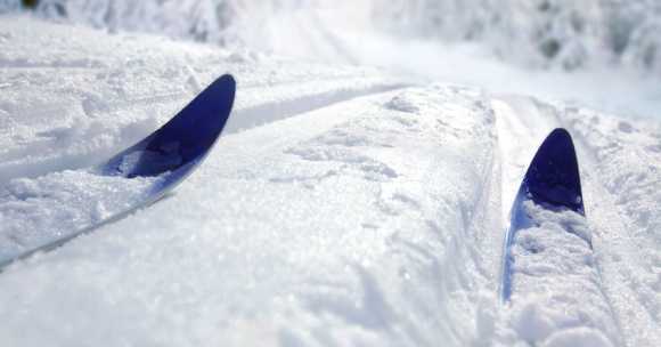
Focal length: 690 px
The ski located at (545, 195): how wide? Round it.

~2 in

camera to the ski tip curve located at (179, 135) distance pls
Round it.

~18 in

